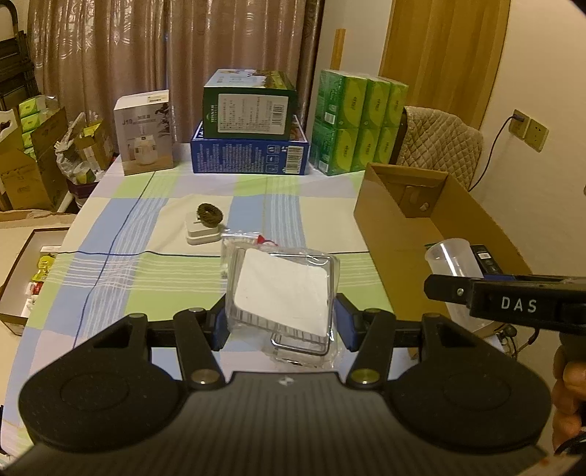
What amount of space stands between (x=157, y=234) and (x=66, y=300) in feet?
0.687

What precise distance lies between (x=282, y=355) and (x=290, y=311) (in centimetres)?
2.4

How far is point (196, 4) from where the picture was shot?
1.023 meters

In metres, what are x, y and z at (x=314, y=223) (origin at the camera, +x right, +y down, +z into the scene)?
(0.056, -0.018, 0.541)

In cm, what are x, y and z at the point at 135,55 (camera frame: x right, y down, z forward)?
(-85.1, -100.3, 113.5)

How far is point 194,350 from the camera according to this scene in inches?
2.82

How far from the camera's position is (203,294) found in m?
0.388

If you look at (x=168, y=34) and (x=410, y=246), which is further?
(x=168, y=34)

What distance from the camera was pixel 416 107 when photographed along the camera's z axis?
73.7 cm

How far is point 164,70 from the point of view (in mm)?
1222

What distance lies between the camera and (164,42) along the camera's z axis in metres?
1.105

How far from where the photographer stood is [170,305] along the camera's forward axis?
1.188ft

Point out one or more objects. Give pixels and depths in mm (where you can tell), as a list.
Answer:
- quilted chair [439, 146]: 804 mm
- brown hair tie [209, 213]
- clear plastic case [282, 293]
- checked table [146, 278]: 392 mm

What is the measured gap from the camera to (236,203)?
1.844 feet

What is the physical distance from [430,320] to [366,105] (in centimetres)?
63.7

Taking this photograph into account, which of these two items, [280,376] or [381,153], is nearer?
[280,376]

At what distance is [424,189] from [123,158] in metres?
0.703

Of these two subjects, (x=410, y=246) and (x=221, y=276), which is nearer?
(x=410, y=246)
